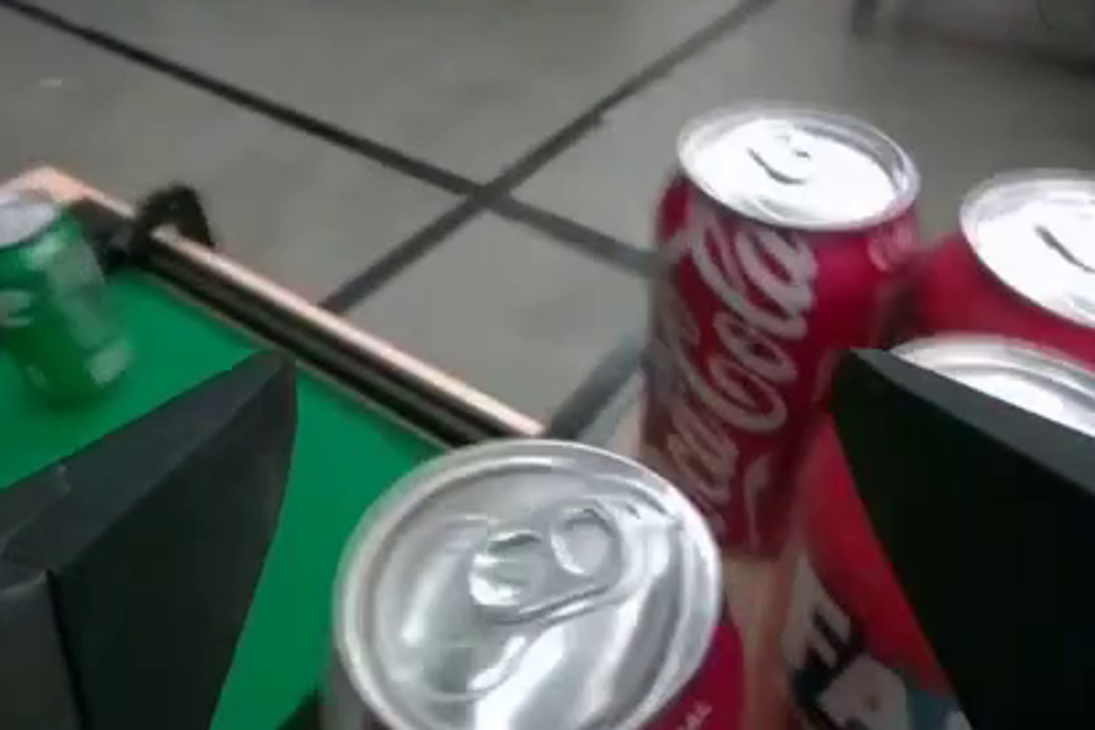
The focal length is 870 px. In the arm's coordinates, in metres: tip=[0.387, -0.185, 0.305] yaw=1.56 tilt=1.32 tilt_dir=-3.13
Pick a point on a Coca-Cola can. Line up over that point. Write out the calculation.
Coca-Cola can: at (867, 680)
Where the gripper would land: (595, 566)
Offset right in the image ~ 0.044 m
Offset up in the image ~ -0.003 m
Image right, in the arm's axes = (cos(yaw), sin(yaw)) = (cos(1.56), sin(1.56)) = (0.011, 1.000)
Image up, in the arm's axes = (-sin(yaw), cos(yaw)) = (-1.000, 0.011)
Move = offset right * image right + offset up * image up = 0.044 * (0.011, 1.000) + (-0.003) * (-1.000, 0.011) = (0.003, 0.044) m
Target = tip + move = (0.387, -0.185) + (0.003, 0.044) = (0.390, -0.141) m
Distance to move = sqrt(0.003**2 + 0.044**2) = 0.044 m
Lined up before moving (within 0.02 m)? 0.044 >= 0.02, so no
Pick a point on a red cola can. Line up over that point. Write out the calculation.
Red cola can: at (1085, 267)
Where the gripper would land: (595, 566)
Offset right in the image ~ 0.106 m
Offset up in the image ~ 0.063 m
Image right, in the arm's axes = (cos(yaw), sin(yaw)) = (cos(1.56), sin(1.56)) = (0.011, 1.000)
Image up, in the arm's axes = (-sin(yaw), cos(yaw)) = (-1.000, 0.011)
Move = offset right * image right + offset up * image up = 0.106 * (0.011, 1.000) + 0.063 * (-1.000, 0.011) = (-0.062, 0.107) m
Target = tip + move = (0.387, -0.185) + (-0.062, 0.107) = (0.325, -0.078) m
Distance to move = sqrt((-0.062)**2 + 0.107**2) = 0.124 m
Lined up before moving (within 0.02 m)? 0.124 >= 0.02, so no
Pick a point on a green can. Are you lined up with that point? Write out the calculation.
Green can: at (33, 267)
Where the gripper would land: (595, 566)
Offset right in the image ~ -0.280 m
Offset up in the image ~ 0.293 m
Image right, in the arm's axes = (cos(yaw), sin(yaw)) = (cos(1.56), sin(1.56)) = (0.011, 1.000)
Image up, in the arm's axes = (-sin(yaw), cos(yaw)) = (-1.000, 0.011)
Move = offset right * image right + offset up * image up = -0.280 * (0.011, 1.000) + 0.293 * (-1.000, 0.011) = (-0.296, -0.277) m
Target = tip + move = (0.387, -0.185) + (-0.296, -0.277) = (0.091, -0.462) m
Distance to move = sqrt((-0.296)**2 + (-0.277)**2) = 0.405 m
Lined up (within 0.02 m)? 0.405 >= 0.02, so no
